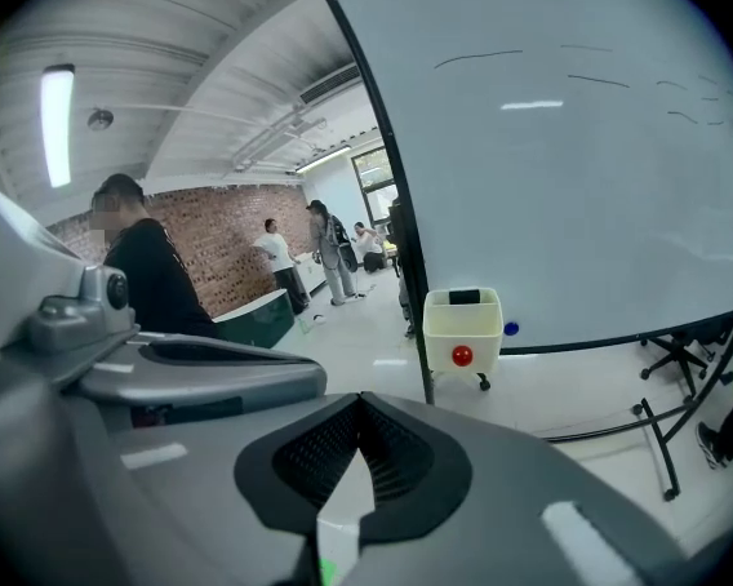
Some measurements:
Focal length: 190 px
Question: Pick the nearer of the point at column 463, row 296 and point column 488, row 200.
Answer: point column 488, row 200

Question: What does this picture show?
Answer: A wide-angle view past a gripper's grey body and black jaws shows a whiteboard with a pale container on it, and several people in a room with a brick wall.

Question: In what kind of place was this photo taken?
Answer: An indoor room like an office or workshop

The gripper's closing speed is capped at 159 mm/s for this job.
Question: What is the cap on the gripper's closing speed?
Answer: The closing speed is capped at 159 mm/s.

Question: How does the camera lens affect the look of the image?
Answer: The wide fisheye lens bends straight lines and darkens the corners.

